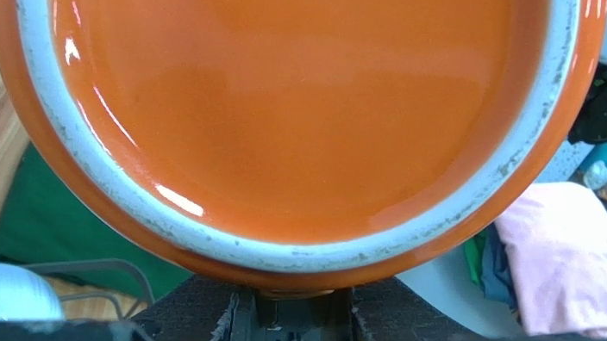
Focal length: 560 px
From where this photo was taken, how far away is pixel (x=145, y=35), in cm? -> That's 8.7 centimeters.
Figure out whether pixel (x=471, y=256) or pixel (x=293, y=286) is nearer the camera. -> The nearer one is pixel (x=293, y=286).
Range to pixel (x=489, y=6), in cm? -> About 8.5 centimeters from the camera.
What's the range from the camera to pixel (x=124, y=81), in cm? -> Approximately 8.8 centimeters.
